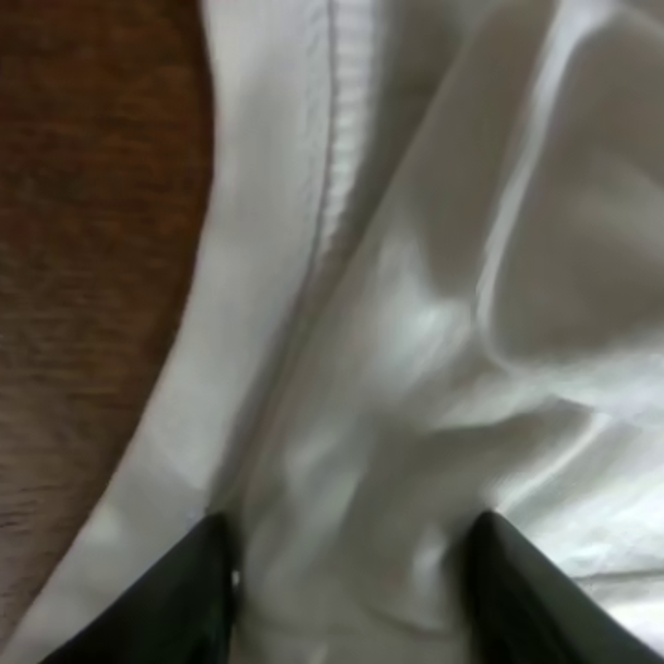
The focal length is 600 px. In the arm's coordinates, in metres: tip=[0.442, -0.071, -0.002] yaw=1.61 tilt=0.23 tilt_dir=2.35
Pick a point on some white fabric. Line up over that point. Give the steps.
White fabric: pixel (557, 277)
Spot straight below the gripper: (351, 545)
Gap right in the picture ~ 0.030 m
Gap up in the picture ~ 0.043 m
Picture right, in the arm's axes = (cos(yaw), sin(yaw)) = (cos(1.61), sin(1.61)) = (-0.039, 0.999)
Picture up, in the arm's axes = (-sin(yaw), cos(yaw)) = (-0.999, -0.039)
Move = gap right * picture right + gap up * picture up = 0.030 * (-0.039, 0.999) + 0.043 * (-0.999, -0.039) = (-0.044, 0.028) m
Target = tip + move = (0.442, -0.071) + (-0.044, 0.028) = (0.398, -0.043) m
Distance to move = sqrt((-0.044)**2 + 0.028**2) = 0.052 m
Lined up to begin with (within 0.02 m)? 0.052 >= 0.02, so no
